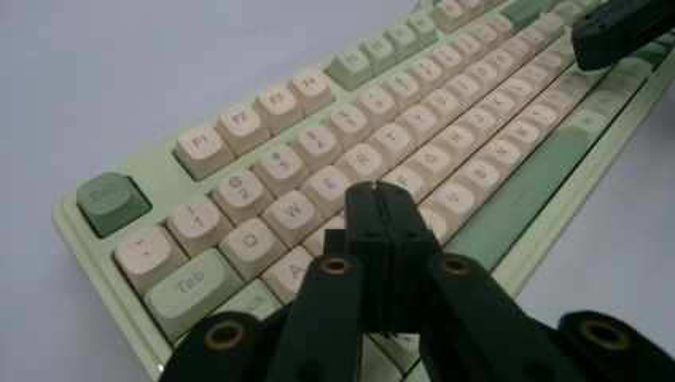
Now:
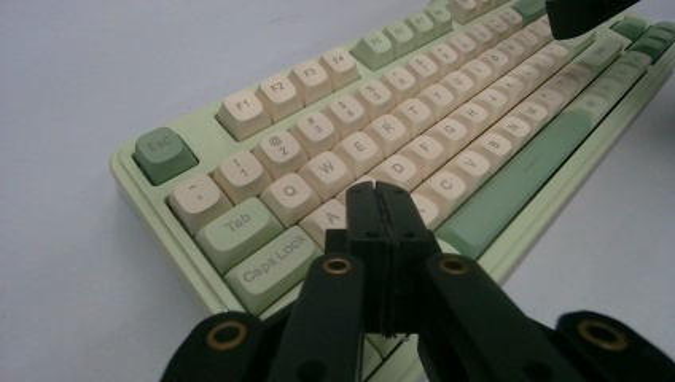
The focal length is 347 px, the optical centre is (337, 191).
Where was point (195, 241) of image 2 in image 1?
[143, 304]
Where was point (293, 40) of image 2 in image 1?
[269, 54]
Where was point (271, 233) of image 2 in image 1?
[228, 291]
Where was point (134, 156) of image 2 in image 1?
[78, 205]
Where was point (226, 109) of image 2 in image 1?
[182, 146]
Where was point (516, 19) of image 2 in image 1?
[506, 26]
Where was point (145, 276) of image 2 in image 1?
[97, 333]
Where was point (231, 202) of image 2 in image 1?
[186, 255]
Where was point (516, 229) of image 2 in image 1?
[504, 273]
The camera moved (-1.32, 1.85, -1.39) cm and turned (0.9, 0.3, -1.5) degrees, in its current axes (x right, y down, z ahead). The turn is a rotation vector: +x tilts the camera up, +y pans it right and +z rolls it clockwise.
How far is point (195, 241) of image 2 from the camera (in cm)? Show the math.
Match in image 1: (143, 304)
Lens distortion: small
With the camera's turn undone = (143, 304) rotated by (-0.9, -0.3, 1.5) degrees = (137, 305)
Parallax in y = 305 - 241 = 64 px
Pixels from centre = 305 - 191 = 114 px
Depth = (focal length × move down - pixels from centre × move ahead) / parallax = (347 × 1.85 - 114 × (-1.39)) / 64 = (641.95 - (-158.46)) / 64 = 800.41 / 64 = 12.5 cm
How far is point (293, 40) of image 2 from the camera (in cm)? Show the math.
Match in image 1: (269, 54)
Lens distortion: small
With the camera's turn undone = (269, 54) rotated by (-0.9, -0.3, 1.5) degrees = (271, 58)
Parallax in x = 271 - 293 = -22 px
Pixels from centre = 271 - 337 = -66 px
Depth = (focal length × move right - pixels from centre × move ahead) / parallax = (347 × (-1.32) - (-66) × (-1.39)) / (-22) = (-458.04 - 91.74) / (-22) = -549.78 / (-22) = 25.0 cm
